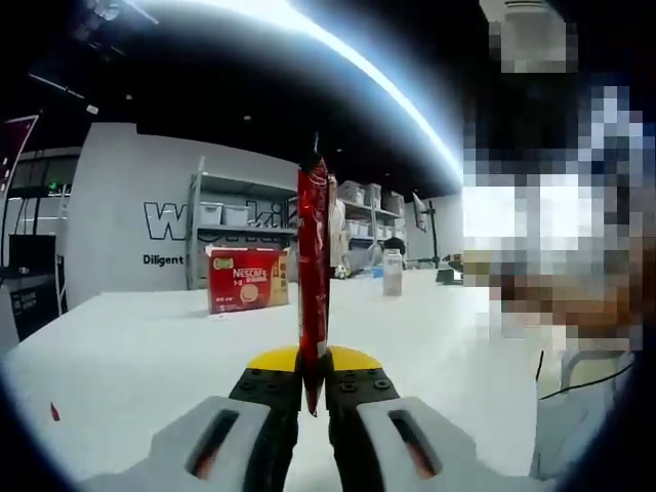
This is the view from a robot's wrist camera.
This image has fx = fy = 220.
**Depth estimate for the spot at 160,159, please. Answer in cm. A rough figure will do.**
Roughly 204 cm.

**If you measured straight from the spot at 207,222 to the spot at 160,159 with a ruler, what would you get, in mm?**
Somewhere around 1250 mm.

